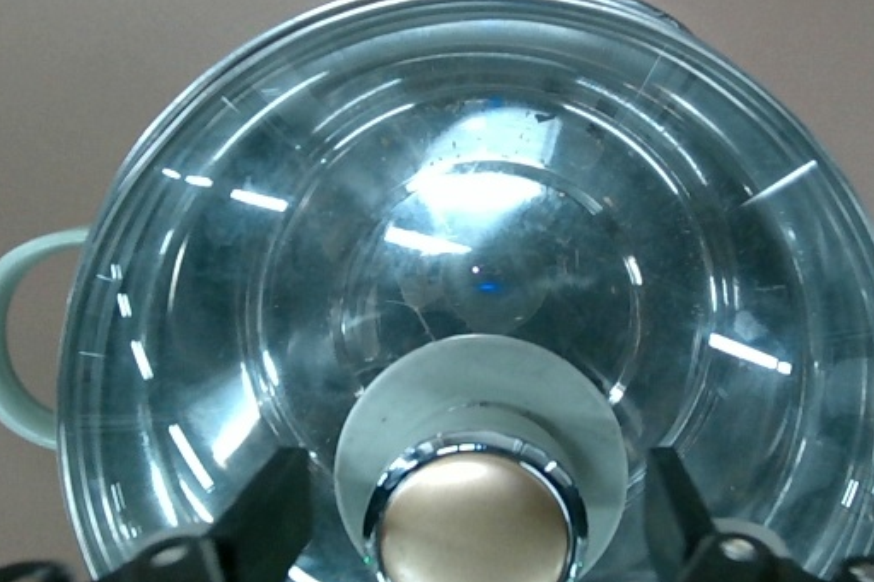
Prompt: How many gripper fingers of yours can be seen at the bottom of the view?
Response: Two

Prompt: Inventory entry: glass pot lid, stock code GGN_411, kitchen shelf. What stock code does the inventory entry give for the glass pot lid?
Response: GGN_411

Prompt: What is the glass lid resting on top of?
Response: A pot with a pale green handle

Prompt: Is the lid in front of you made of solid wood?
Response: No, it's clear glass

